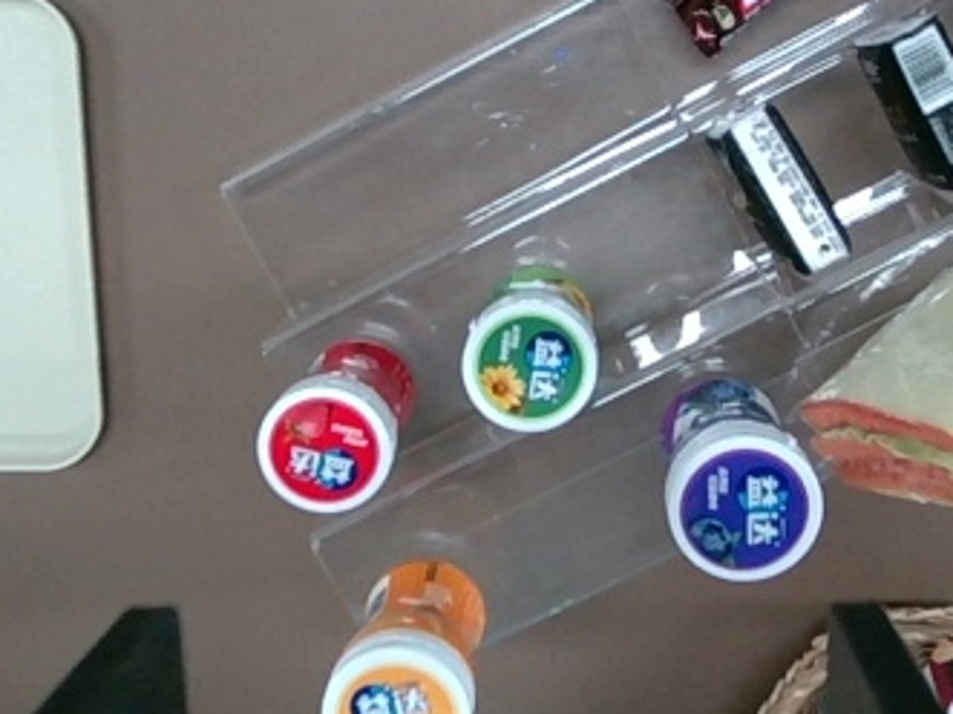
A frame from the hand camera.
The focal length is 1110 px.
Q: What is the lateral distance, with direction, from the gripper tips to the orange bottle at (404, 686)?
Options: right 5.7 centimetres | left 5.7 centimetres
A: left 5.7 centimetres
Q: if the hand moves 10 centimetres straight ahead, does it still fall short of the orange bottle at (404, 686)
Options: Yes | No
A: Yes
